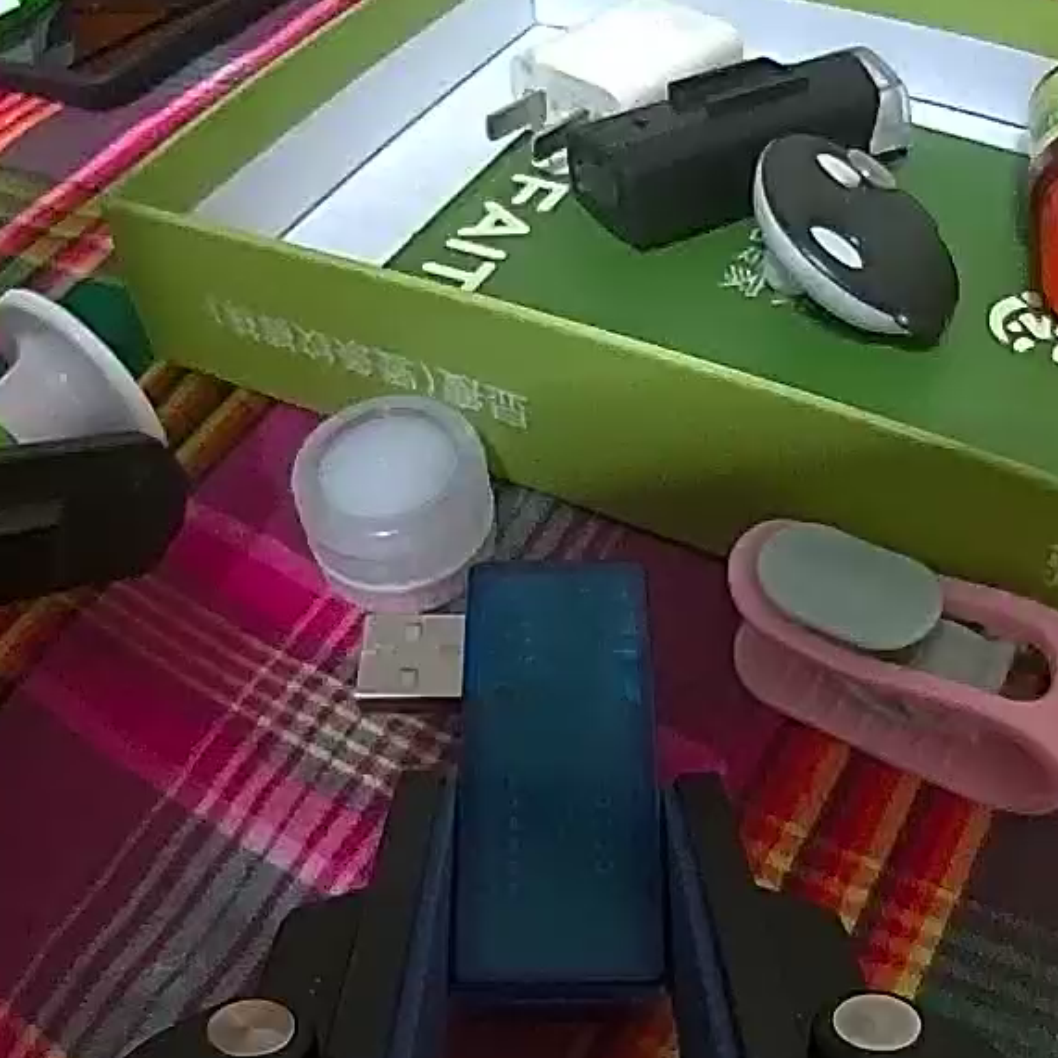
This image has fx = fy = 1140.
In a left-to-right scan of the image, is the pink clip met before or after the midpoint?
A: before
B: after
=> B
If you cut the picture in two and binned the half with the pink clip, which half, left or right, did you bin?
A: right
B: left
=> A
